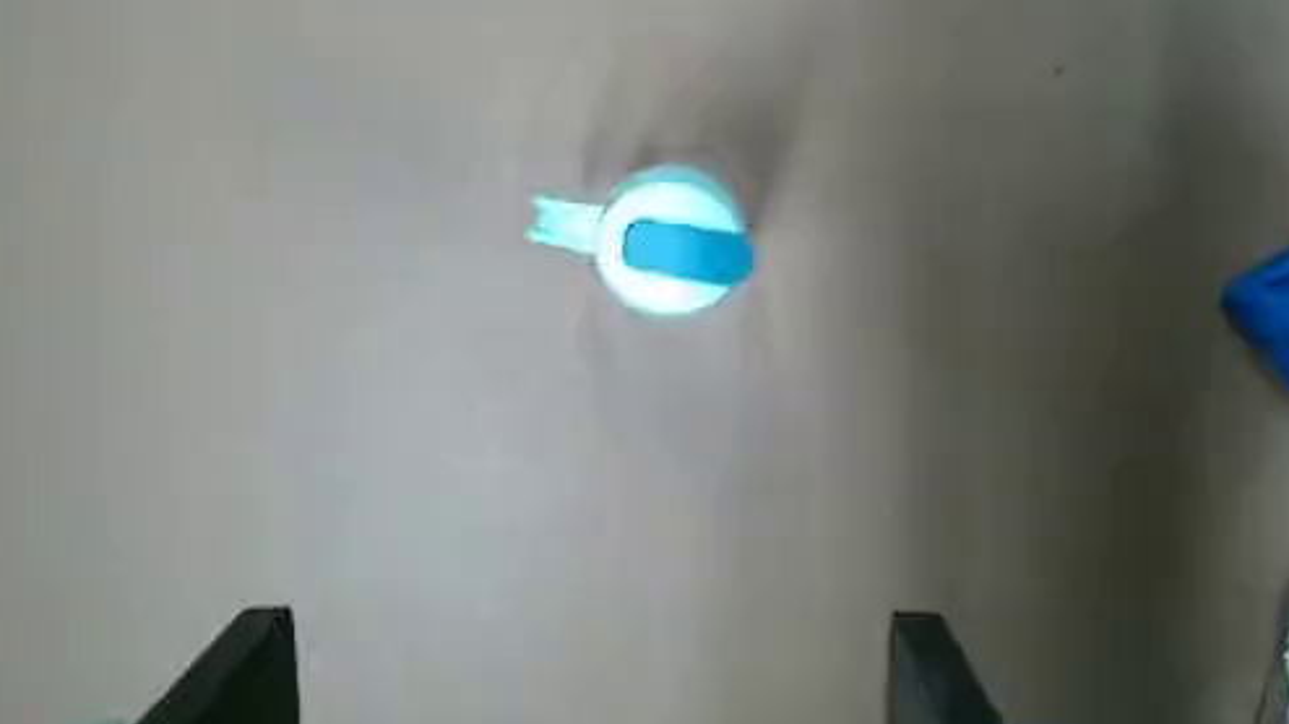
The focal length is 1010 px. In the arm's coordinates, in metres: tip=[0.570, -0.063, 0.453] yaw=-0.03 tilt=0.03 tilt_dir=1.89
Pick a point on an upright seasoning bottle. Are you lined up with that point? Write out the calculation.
Upright seasoning bottle: pixel (670, 238)
Going straight down, the gripper lands at: (660, 312)
Error right in the image ≈ 0.007 m
Error up in the image ≈ 0.051 m
Image right, in the arm's axes = (cos(yaw), sin(yaw)) = (cos(-0.03), sin(-0.03)) = (1.000, -0.030)
Image up, in the arm's axes = (-sin(yaw), cos(yaw)) = (0.030, 1.000)
Move = error right · image right + error up · image up = 0.007 · (1.000, -0.030) + 0.051 · (0.030, 1.000) = (0.009, 0.051) m
Target = tip + move = (0.570, -0.063) + (0.009, 0.051) = (0.579, -0.012) m
Length of the move = √(0.009² + 0.051²) = 0.052 m
Lined up (within 0.02 m)? 0.052 ≥ 0.02, so no
